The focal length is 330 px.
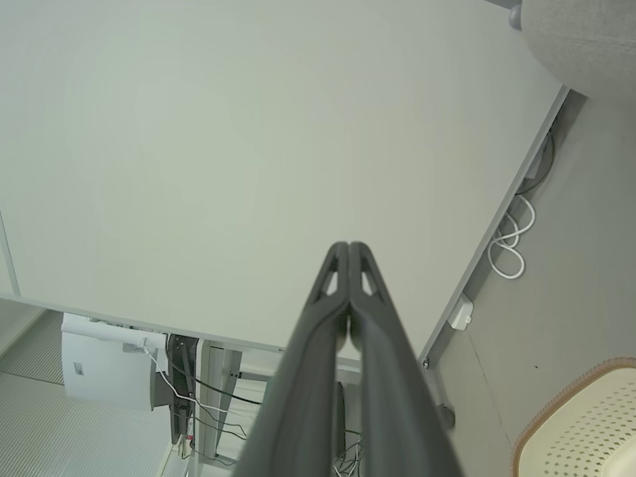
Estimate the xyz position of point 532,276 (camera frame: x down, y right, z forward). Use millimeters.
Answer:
(85, 478, 688)

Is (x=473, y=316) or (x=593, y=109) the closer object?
(x=593, y=109)

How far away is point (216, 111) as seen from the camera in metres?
0.674

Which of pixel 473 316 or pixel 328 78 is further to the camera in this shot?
pixel 473 316

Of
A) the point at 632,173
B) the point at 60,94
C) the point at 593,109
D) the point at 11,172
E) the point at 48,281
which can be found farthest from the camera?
the point at 48,281

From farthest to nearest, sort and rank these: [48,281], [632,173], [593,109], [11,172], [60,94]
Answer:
[48,281] > [11,172] > [60,94] > [593,109] > [632,173]

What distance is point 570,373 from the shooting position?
0.540m

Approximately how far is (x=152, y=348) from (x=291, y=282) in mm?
499

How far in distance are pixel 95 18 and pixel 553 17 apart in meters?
0.720

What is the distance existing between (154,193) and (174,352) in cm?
53.1

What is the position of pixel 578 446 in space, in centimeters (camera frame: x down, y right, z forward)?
(29.9, 37.0, 42.2)

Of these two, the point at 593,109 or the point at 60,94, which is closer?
the point at 593,109

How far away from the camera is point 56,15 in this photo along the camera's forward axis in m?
0.602

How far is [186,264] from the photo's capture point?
0.872m

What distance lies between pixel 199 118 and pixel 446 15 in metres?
0.508

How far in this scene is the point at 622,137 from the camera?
20.71 inches

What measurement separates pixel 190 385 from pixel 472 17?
4.074 ft

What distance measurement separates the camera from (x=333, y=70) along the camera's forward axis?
0.620 m

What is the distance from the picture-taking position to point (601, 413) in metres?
0.382

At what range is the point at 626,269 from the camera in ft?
1.556

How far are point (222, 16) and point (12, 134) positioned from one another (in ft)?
1.695

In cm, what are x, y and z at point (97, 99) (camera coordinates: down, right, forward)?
(-27.3, -43.0, 67.4)

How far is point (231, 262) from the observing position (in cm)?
86.1
